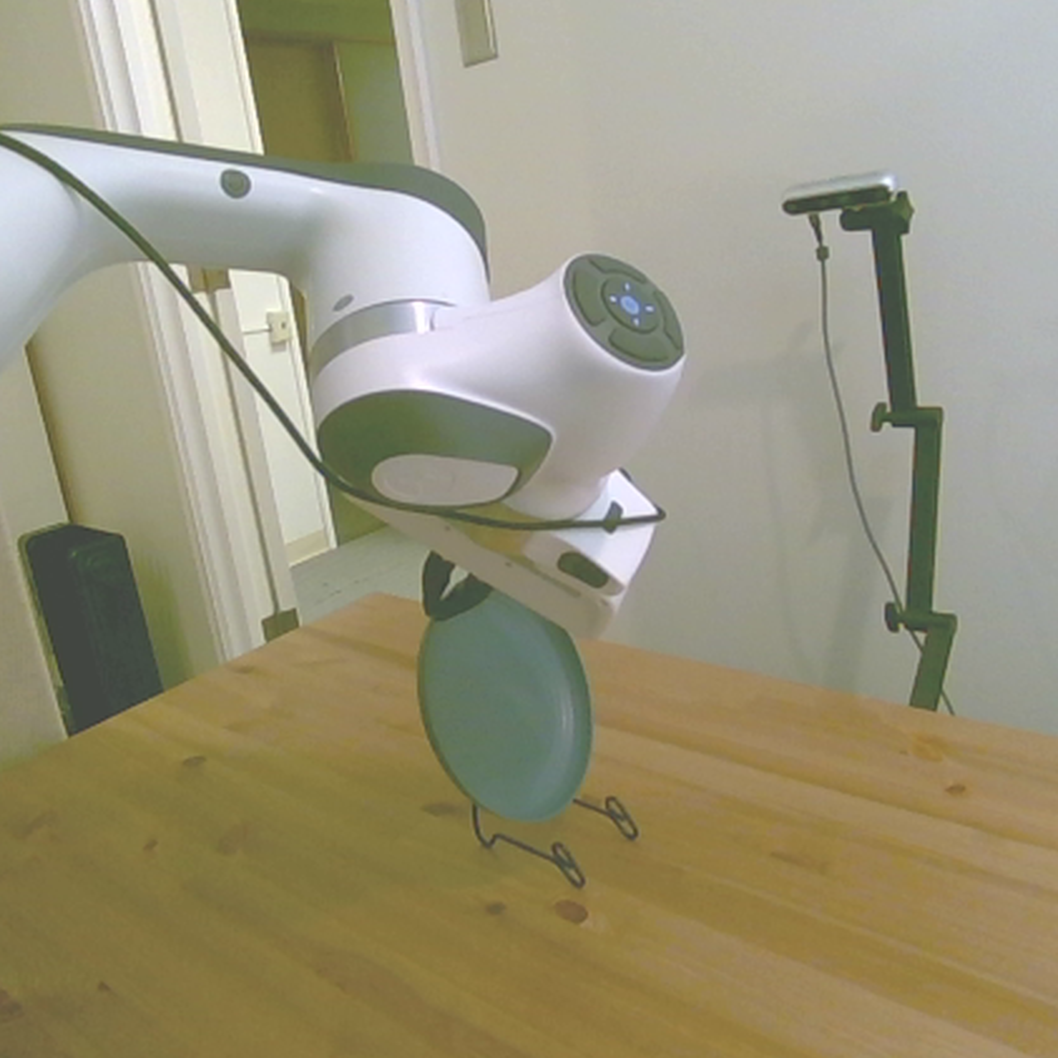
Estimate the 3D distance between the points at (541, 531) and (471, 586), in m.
0.139
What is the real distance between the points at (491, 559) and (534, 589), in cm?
3.4
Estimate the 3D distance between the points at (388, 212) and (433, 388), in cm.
10.6
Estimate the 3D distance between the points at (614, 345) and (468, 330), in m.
0.067
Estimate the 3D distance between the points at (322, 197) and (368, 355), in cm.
9.8
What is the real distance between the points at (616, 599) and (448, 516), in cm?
11.7
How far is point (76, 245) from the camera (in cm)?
42.4
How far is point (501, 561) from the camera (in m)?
0.629
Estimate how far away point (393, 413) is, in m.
0.440
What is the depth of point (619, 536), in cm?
58.1
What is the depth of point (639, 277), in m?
0.478
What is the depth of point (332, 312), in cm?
47.3
